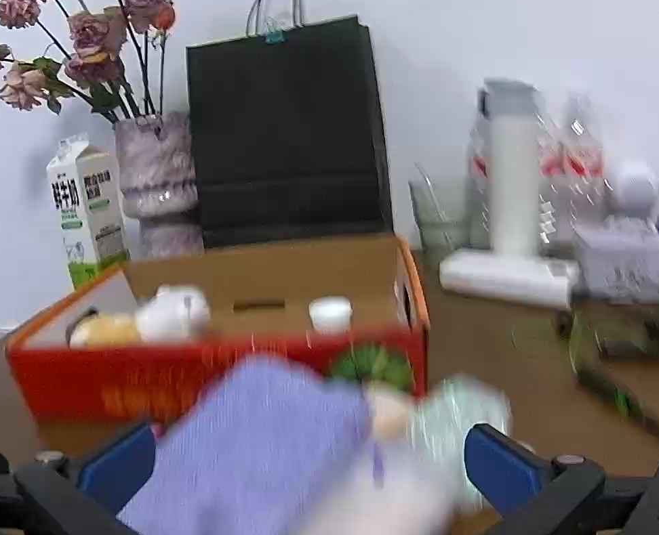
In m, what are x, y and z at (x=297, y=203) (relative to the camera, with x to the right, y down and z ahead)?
(-0.041, -0.083, 0.651)

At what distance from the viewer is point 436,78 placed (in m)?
0.662

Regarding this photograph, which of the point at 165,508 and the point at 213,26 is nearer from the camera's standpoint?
the point at 165,508

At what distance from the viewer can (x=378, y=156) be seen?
0.615 meters

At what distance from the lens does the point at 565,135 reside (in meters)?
0.615

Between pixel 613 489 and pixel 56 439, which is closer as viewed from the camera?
pixel 613 489

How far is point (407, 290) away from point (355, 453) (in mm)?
212

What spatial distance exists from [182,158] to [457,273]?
41.0 cm

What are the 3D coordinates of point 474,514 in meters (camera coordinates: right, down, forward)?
(0.079, 0.131, 0.240)

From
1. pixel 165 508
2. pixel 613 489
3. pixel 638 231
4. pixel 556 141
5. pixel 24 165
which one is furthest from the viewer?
pixel 24 165

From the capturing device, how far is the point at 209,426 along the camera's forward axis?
0.253 metres

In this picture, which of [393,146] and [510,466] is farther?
[393,146]

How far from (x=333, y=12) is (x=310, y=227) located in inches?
12.51

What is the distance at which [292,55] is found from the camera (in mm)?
600

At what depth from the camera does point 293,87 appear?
61.0cm

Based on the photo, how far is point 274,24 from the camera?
68.3cm

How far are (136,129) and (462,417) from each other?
59.6 centimetres

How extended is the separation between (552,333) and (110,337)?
0.391 meters

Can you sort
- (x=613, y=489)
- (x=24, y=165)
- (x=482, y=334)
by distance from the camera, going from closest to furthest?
(x=613, y=489)
(x=482, y=334)
(x=24, y=165)

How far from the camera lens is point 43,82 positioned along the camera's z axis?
1.945 ft

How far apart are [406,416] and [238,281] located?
31.2 cm

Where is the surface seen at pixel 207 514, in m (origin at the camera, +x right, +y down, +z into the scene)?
(-0.053, 0.107, 0.197)

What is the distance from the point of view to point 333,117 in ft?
1.983
